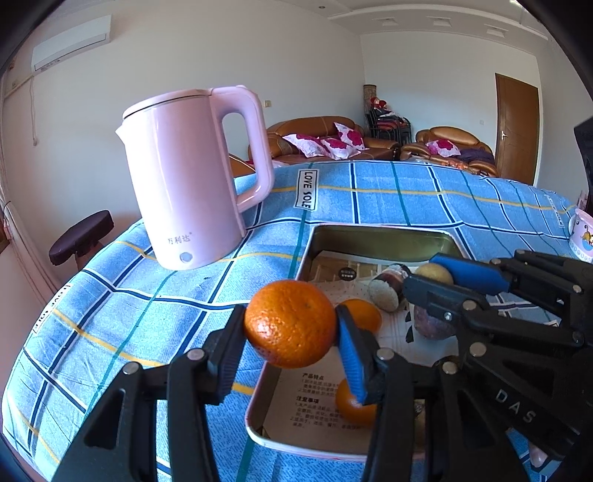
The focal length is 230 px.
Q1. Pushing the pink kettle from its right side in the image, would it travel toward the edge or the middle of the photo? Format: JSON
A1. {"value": "the edge"}

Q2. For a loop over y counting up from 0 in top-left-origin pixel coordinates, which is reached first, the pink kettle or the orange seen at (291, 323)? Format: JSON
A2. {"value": "the pink kettle"}

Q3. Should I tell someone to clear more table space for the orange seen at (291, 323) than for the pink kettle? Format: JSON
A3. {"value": "no"}

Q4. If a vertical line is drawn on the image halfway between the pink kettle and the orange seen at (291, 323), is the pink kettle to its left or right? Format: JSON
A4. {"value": "left"}

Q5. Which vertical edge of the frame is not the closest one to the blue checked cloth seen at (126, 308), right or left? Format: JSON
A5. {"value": "right"}

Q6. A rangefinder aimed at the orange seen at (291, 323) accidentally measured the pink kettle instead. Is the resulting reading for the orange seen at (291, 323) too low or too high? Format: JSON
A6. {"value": "too high"}

